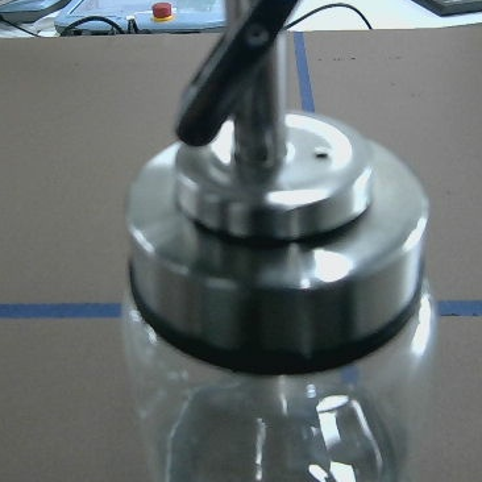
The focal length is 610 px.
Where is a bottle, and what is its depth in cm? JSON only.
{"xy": [278, 308], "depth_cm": 9.4}
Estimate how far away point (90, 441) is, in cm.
24.9
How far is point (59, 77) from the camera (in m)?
0.564
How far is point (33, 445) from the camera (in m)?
0.248
